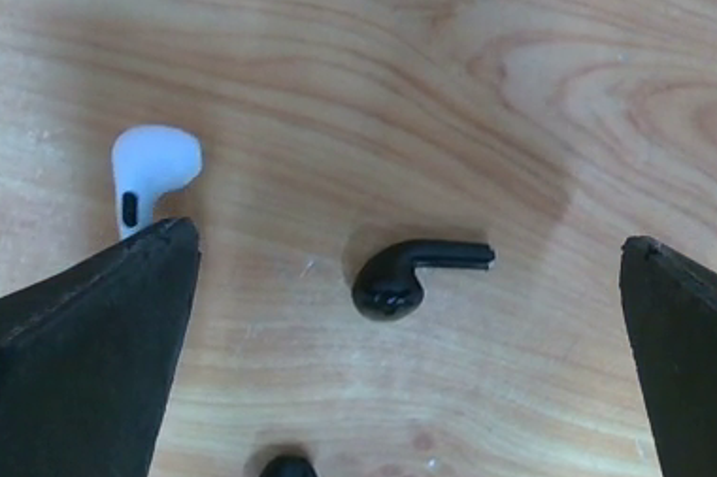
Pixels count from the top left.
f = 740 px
If a robot asked for the item further right, in the camera's view, chose wrongly, which did it take, the black earbud near (387,289) or the white earbud near (157,157)? Format: JSON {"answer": "the white earbud"}
Passing an item from the spot of the white earbud near (157,157) to the spot of the black earbud near (387,289), which image direction does it move: left or right? Format: JSON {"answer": "right"}
In a NumPy image array indexed as img[row, col] with row 0 at the top, is the row index of the black earbud near (387,289) smaller than that of the white earbud near (157,157)? Format: JSON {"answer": "no"}
